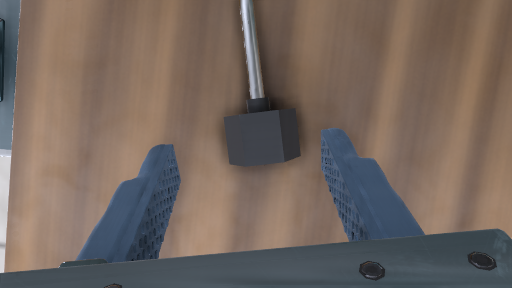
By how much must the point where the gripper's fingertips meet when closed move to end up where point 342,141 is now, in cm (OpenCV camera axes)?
(3.8, -0.6, -1.9)

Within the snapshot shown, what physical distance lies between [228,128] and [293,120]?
0.122 ft

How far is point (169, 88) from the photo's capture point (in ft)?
0.74

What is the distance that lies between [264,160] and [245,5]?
0.285 ft

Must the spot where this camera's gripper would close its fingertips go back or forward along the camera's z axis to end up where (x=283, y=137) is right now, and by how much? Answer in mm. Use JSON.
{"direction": "forward", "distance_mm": 29}

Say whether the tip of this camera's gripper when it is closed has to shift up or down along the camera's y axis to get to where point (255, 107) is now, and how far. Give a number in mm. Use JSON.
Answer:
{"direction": "up", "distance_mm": 26}

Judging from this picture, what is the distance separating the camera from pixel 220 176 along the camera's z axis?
0.23 m

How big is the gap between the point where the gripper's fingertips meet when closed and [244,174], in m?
0.07

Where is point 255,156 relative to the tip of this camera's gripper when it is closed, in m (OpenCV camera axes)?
(0.003, 0.001, 0.028)

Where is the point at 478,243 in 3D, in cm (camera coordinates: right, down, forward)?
(4.5, 2.0, 7.2)

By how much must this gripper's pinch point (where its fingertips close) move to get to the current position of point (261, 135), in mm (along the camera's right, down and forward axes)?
(6, -10, 27)

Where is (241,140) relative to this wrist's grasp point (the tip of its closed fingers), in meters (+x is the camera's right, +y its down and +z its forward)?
(-0.005, -0.007, 0.028)

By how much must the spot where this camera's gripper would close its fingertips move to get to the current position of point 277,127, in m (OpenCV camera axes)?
(0.015, -0.014, 0.027)

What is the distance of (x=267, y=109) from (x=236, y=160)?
34 millimetres

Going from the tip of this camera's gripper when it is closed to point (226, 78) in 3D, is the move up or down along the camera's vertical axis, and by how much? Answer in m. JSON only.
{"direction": "up", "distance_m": 0.046}

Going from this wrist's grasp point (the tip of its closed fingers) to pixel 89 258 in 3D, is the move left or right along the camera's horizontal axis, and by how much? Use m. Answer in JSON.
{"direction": "left", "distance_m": 0.042}

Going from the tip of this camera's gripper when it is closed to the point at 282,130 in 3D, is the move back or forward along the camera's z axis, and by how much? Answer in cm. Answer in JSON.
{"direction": "forward", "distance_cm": 2.8}

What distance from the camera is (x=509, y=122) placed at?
0.22 m

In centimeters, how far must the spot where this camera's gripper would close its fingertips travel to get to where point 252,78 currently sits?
5.8

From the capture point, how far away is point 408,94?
0.22 meters
